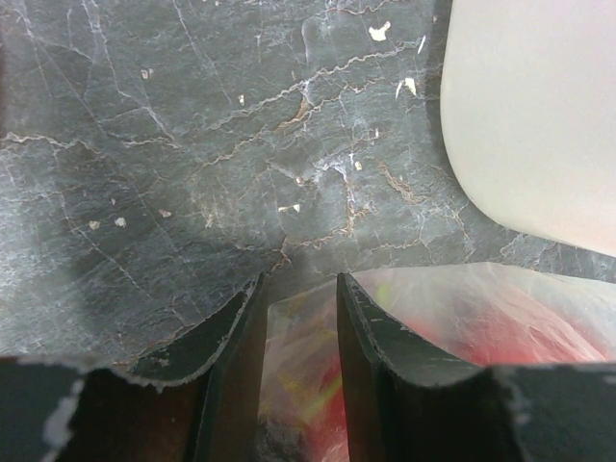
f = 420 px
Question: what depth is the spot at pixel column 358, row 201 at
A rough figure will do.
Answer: 0.17 meters

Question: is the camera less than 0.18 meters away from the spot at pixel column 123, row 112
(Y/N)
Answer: Y

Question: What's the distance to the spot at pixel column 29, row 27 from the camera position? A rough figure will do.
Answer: 0.11 meters

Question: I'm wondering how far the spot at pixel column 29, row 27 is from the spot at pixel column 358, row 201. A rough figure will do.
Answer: 0.12 meters

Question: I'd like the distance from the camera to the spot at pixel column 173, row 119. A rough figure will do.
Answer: 0.13 meters

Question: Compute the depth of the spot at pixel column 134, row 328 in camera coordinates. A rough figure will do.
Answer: 0.13 meters

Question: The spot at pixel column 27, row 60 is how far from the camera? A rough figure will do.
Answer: 0.11 meters

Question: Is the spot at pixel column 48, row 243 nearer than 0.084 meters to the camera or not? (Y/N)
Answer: N

